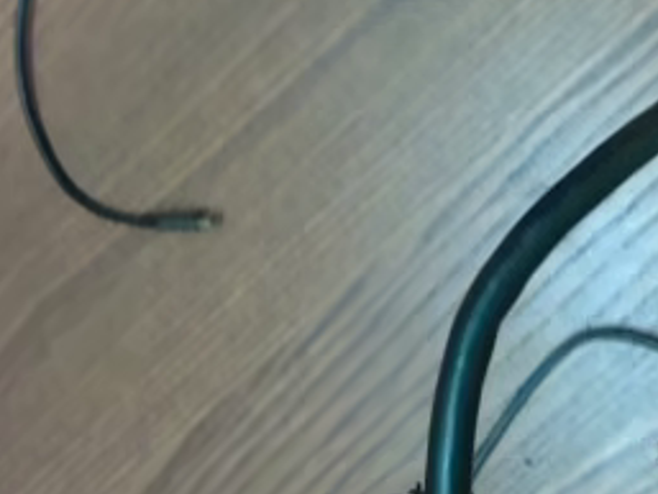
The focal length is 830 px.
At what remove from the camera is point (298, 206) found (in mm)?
379

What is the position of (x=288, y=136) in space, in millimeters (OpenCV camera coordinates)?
(-17, -50, 381)

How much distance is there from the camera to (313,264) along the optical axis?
1.234ft

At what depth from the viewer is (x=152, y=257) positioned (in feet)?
1.361

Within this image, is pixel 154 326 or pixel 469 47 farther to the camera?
pixel 154 326

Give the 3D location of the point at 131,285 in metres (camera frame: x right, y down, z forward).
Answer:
(-0.092, 0.019, 0.421)

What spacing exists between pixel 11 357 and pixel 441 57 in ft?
0.890

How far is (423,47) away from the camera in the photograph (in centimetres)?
35.1

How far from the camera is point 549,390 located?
0.328 meters

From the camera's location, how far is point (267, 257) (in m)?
0.386

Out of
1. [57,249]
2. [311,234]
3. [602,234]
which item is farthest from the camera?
[57,249]

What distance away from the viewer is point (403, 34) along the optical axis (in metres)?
0.355

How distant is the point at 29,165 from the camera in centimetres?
44.8

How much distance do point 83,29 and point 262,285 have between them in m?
0.161

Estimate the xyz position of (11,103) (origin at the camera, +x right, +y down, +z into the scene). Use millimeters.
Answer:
(-159, -74, 454)

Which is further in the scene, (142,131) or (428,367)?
(142,131)

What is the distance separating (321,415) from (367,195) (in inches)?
3.94

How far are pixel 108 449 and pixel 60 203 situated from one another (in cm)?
12.4

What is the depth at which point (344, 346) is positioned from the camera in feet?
1.214

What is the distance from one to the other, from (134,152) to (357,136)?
11.8 cm

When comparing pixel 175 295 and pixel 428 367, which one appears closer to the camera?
pixel 428 367

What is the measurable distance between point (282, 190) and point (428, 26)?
9.8 centimetres

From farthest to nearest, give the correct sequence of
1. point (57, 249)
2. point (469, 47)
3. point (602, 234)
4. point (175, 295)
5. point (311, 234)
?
point (57, 249) > point (175, 295) > point (311, 234) > point (469, 47) > point (602, 234)
